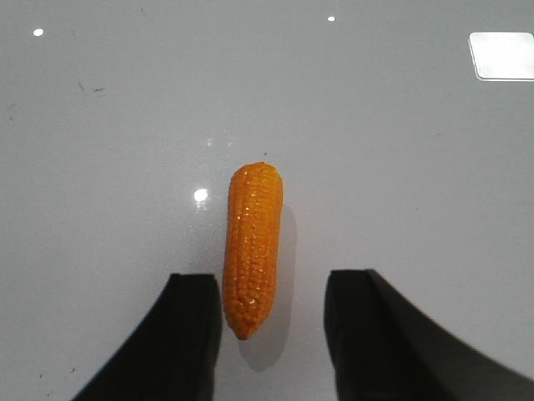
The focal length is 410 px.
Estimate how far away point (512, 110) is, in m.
0.402
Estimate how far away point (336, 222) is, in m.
0.351
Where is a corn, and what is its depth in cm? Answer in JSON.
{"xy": [256, 192], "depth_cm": 31.6}
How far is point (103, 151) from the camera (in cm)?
40.2
